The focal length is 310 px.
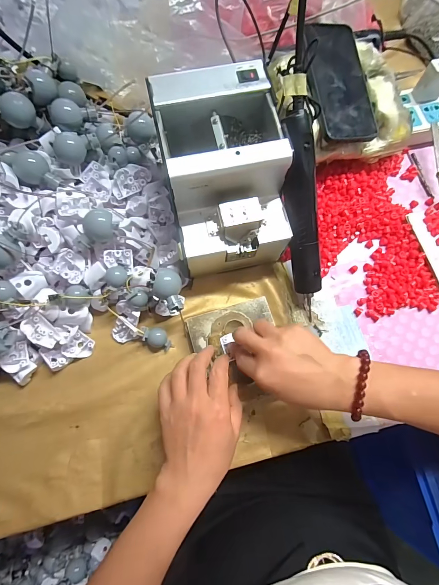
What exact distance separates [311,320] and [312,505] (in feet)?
0.779

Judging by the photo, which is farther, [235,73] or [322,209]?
[322,209]

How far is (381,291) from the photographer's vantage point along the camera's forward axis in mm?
409

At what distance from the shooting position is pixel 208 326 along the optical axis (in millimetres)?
372

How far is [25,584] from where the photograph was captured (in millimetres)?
559

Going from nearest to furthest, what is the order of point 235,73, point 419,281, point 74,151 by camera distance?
point 235,73 → point 74,151 → point 419,281

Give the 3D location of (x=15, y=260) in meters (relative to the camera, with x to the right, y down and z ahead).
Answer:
(-0.223, -0.035, 0.334)

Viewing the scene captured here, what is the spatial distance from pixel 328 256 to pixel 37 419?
0.421m

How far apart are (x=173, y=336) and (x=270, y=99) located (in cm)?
29.2

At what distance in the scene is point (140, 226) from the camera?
38.8 cm

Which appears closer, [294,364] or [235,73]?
[294,364]

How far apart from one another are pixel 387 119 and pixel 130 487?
571mm

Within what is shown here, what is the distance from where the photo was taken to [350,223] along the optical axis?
0.432m

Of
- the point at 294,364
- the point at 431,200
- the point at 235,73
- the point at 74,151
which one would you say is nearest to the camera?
the point at 294,364

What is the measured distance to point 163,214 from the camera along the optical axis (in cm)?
39.4

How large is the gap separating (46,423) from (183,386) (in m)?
0.194

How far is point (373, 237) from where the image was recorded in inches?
17.15

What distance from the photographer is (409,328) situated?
40.4 cm

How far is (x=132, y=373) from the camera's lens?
1.252 feet

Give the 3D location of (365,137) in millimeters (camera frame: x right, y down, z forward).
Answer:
(195, -206, 407)

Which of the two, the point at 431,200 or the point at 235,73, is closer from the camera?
the point at 235,73

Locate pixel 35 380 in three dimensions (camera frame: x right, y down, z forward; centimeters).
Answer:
(-22.5, 10.8, 37.4)

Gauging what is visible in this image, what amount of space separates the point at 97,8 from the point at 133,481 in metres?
0.748
